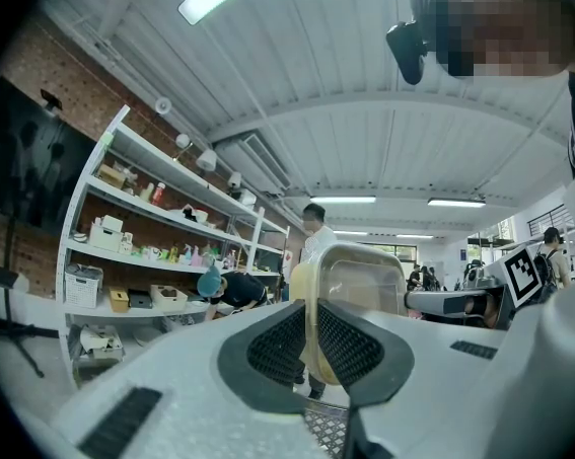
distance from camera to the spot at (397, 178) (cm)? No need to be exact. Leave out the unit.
225
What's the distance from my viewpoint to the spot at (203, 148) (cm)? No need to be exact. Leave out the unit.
191
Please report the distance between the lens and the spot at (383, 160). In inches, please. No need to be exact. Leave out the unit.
74
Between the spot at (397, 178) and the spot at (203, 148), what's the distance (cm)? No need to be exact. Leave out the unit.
317
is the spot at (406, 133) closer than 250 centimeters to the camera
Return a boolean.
true
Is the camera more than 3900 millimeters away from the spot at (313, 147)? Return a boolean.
false
